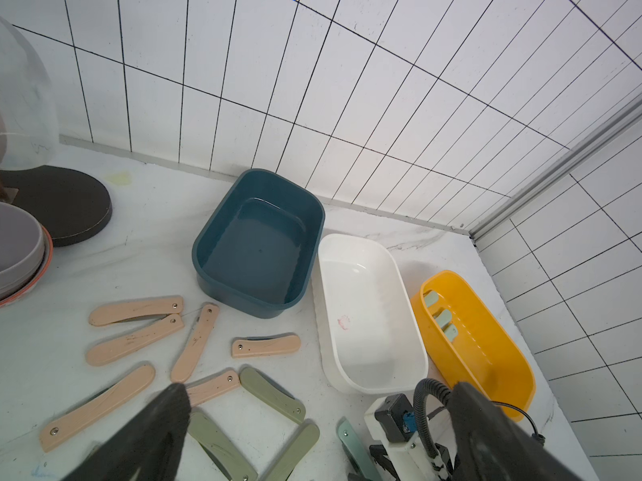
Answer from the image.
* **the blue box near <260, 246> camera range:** 469 mm
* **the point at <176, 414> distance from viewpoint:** 86 mm
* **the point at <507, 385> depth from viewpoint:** 515 mm
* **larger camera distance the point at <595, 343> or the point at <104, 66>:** the point at <595, 343>
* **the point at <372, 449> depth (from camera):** 360 mm
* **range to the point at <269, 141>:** 526 mm
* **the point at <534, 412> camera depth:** 552 mm
